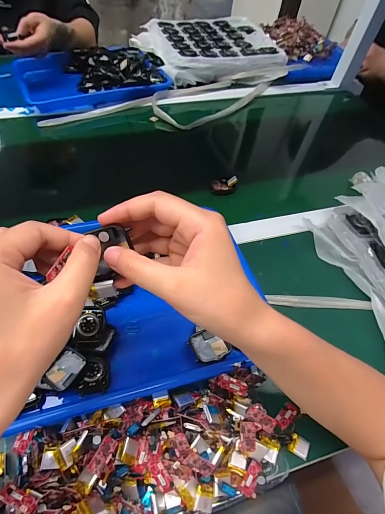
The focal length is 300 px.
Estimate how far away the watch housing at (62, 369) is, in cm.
31.7
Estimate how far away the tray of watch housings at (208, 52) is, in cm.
78.4
